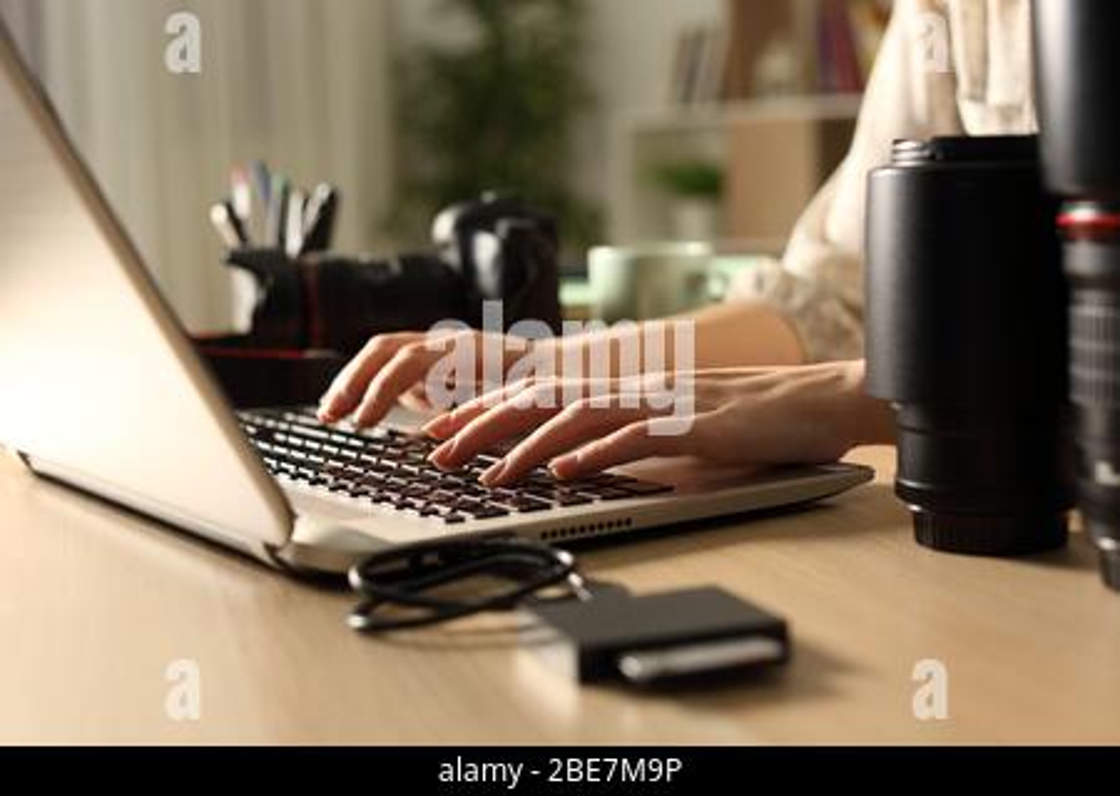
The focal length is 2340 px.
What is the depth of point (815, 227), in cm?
129.8
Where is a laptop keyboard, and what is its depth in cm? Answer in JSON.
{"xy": [409, 471], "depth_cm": 87.1}
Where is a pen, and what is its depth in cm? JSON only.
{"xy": [262, 197], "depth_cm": 173.5}
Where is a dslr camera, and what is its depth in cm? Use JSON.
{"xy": [409, 282], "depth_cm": 130.1}
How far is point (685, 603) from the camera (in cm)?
67.1
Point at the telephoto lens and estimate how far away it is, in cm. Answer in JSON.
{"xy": [971, 342], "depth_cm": 73.3}
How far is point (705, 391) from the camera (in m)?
0.90
